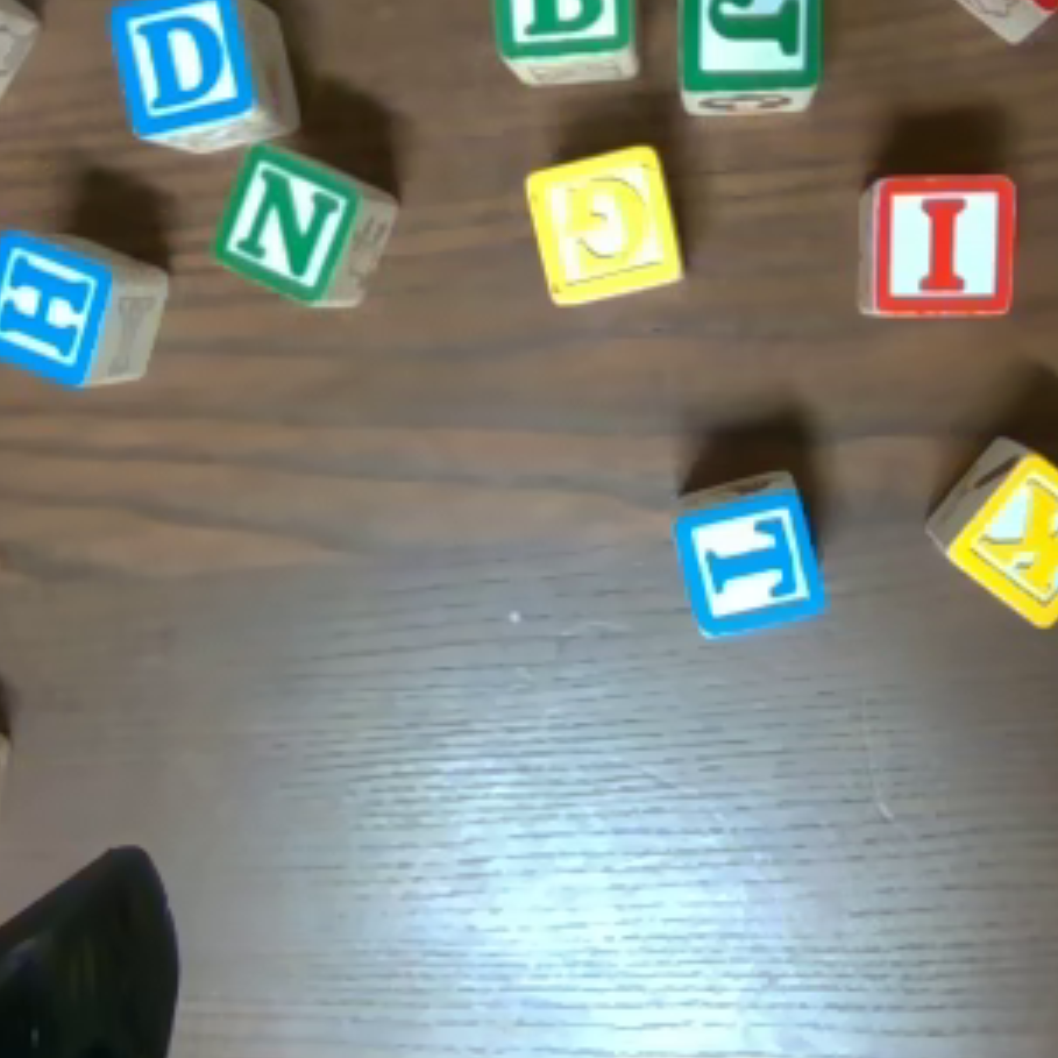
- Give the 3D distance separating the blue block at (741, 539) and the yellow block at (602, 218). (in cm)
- 8.0cm
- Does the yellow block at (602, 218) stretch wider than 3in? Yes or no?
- no
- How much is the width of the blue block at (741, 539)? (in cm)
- 3.0cm
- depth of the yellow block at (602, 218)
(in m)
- 0.254m
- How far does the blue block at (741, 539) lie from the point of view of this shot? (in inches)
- 10.4in
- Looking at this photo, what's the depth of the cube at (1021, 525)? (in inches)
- 10.1in
